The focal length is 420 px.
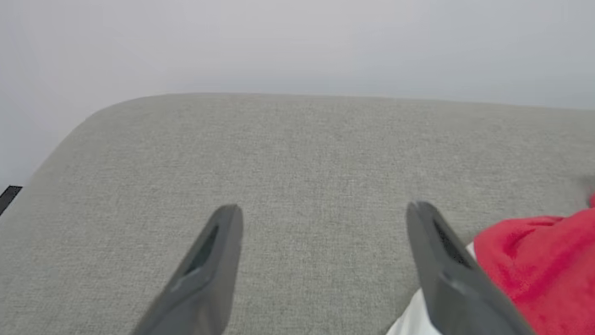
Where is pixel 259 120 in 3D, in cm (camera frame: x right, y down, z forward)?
(-3.5, -4.6, 41.0)

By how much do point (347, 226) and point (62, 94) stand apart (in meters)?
0.532

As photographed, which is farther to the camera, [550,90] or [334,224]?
[550,90]

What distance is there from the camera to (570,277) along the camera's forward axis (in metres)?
0.193

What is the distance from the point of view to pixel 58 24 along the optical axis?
0.558 m

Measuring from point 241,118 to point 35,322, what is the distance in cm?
23.1

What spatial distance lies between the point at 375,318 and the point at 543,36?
0.451 meters

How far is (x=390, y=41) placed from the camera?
52.6 centimetres

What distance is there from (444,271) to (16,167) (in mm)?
820

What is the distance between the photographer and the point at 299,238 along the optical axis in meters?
0.287

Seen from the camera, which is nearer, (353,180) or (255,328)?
(255,328)

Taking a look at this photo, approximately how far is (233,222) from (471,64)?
1.725ft

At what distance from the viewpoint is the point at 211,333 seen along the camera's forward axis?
0.267 ft

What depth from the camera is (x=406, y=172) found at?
32.8 centimetres

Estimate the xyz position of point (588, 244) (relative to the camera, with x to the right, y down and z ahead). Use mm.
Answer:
(145, 38, 197)

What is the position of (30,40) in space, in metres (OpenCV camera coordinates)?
(-0.358, -0.172, 0.579)

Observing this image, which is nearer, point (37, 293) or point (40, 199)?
point (37, 293)

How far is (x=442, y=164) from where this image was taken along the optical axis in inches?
13.09

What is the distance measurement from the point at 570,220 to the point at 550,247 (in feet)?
0.059

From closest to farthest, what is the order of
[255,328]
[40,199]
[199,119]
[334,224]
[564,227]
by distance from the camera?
[564,227], [255,328], [334,224], [40,199], [199,119]

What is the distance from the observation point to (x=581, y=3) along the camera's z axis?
467mm

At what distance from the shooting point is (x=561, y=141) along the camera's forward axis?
34.9cm

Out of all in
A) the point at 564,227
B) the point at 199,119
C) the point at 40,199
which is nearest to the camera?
the point at 564,227
